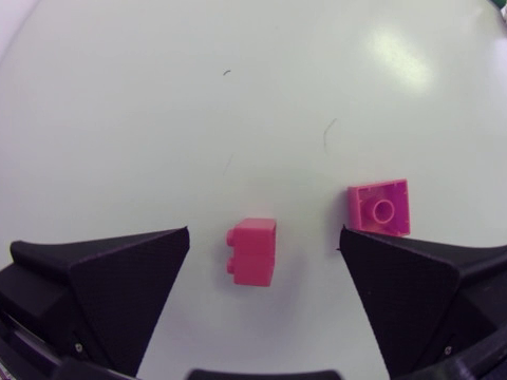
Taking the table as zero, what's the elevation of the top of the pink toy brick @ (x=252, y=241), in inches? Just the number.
1.2
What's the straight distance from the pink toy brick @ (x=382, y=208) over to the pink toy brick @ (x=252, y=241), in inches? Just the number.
2.9
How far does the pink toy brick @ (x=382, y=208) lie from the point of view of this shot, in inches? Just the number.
4.7
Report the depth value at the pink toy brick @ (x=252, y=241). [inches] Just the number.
4.5
